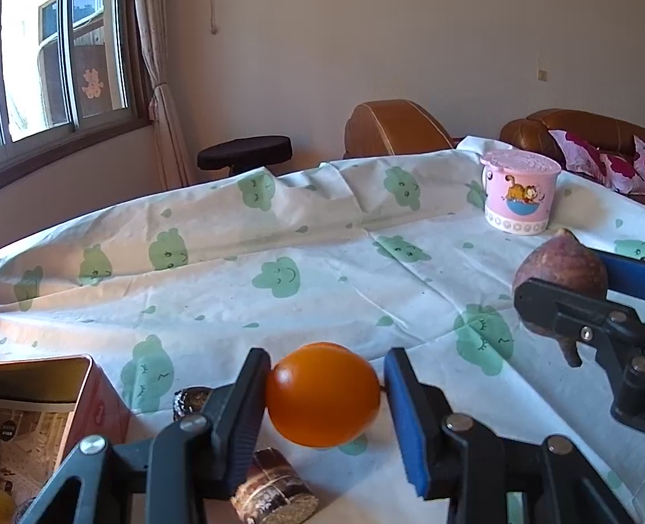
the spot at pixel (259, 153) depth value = 192.1 cm
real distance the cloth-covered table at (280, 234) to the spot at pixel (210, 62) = 233.9 cm
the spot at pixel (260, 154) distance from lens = 192.8 cm
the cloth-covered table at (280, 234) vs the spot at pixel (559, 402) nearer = The spot at pixel (559, 402)
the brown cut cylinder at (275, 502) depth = 10.9 cm
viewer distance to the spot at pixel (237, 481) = 6.7 cm
